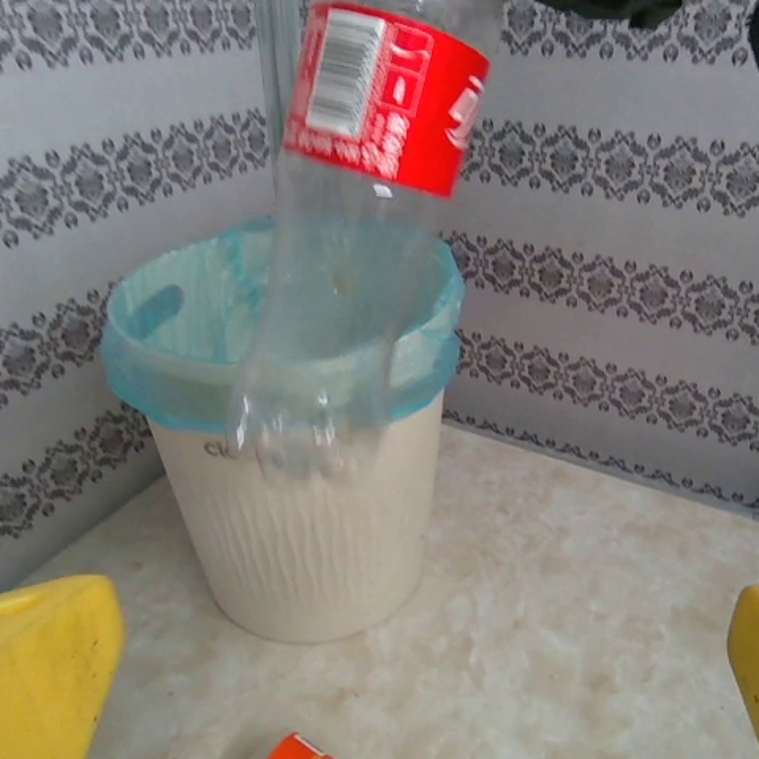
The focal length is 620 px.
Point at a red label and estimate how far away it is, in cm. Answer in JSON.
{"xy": [388, 87], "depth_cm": 19.1}
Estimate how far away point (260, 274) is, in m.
0.593
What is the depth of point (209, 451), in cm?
41.8
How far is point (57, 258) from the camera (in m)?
0.580
